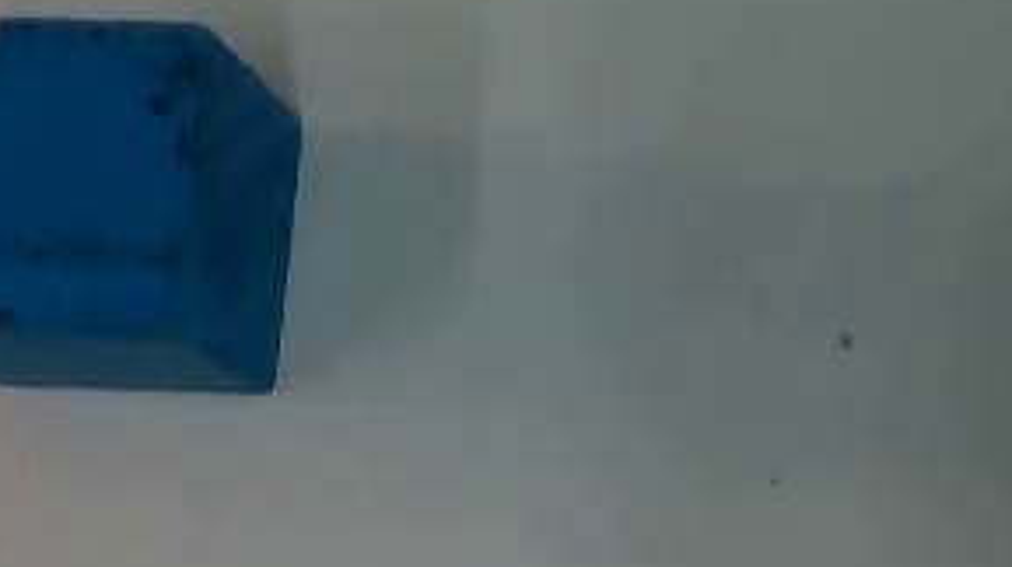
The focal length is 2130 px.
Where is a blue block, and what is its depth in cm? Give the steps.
Position in the image: (68, 204)
Edge pixels: (69, 385), (83, 18)
Size in the image = √((83 - 69)² + (385 - 18)²) = 367 px
True size ≈ 6.1 cm
Distance = focal length × true size / size in the image = 2130 × 6.1 / 367 = 35.4 cm
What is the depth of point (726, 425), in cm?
36.1
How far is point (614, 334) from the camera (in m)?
0.37
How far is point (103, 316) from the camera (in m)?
0.32
